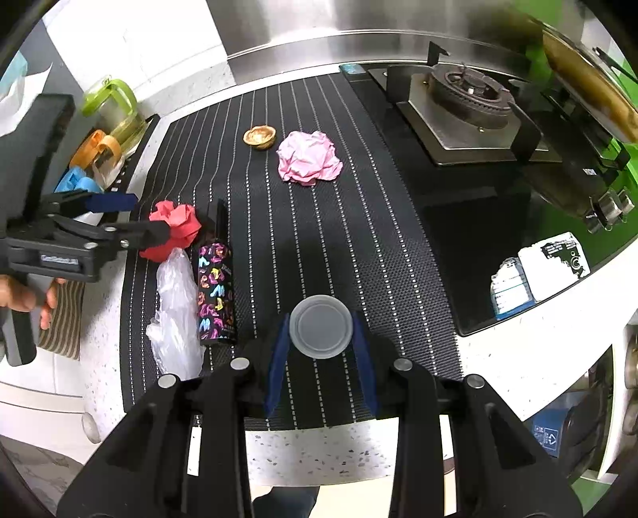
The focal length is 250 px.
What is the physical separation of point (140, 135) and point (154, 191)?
0.623 feet

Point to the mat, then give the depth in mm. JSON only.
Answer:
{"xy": [359, 222], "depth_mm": 192}

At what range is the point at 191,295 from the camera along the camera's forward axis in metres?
0.147

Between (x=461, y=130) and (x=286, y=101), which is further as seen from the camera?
(x=286, y=101)

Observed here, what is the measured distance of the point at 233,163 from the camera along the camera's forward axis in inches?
9.56

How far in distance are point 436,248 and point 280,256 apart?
0.393 feet

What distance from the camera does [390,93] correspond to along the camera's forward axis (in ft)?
0.737

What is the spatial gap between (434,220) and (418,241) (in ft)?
0.078

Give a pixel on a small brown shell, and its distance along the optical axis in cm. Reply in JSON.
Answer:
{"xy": [260, 137], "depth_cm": 23.9}

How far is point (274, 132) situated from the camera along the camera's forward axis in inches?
9.16

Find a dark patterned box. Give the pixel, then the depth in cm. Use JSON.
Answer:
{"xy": [215, 294], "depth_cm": 16.0}

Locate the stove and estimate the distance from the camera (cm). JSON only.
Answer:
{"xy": [467, 107], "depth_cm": 19.8}

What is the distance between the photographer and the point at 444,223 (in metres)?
0.178

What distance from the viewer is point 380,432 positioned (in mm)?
130

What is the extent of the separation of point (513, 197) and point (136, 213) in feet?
1.333

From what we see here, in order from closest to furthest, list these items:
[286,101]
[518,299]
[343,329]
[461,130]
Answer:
[343,329] → [518,299] → [461,130] → [286,101]

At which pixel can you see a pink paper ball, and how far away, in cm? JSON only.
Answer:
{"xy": [309, 157], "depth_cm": 18.6}

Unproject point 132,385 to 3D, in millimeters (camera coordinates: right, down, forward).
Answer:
(-176, 120, 159)

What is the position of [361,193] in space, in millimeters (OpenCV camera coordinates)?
(37, -55, 203)

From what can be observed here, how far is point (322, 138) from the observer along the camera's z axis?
0.185m

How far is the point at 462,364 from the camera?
139mm

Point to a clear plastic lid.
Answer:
(321, 327)

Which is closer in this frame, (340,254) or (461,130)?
(340,254)
